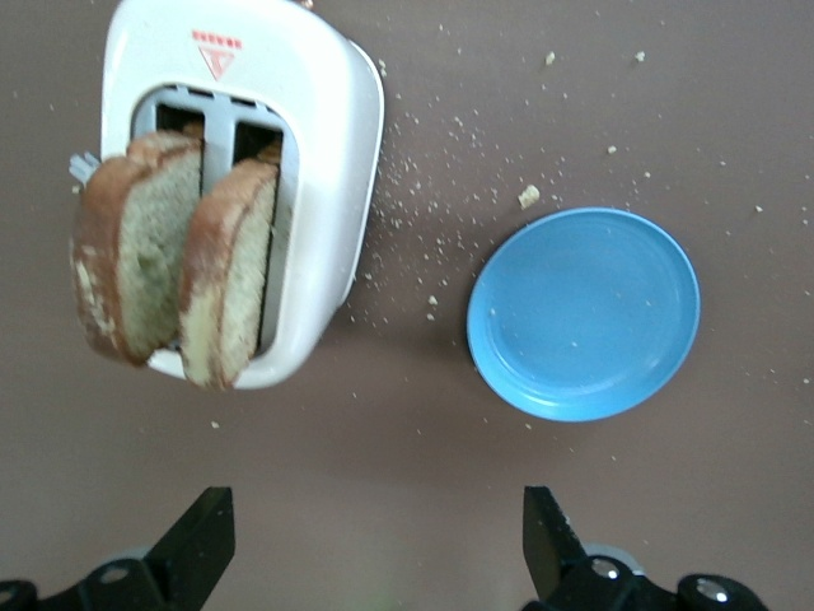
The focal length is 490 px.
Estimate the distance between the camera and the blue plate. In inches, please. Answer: Around 17.5 inches.
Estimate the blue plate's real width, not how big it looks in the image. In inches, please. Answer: 7.7 inches wide.
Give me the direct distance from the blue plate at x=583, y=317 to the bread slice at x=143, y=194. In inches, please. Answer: Approximately 14.2 inches.
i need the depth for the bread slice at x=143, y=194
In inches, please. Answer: The depth is 8.3 inches.
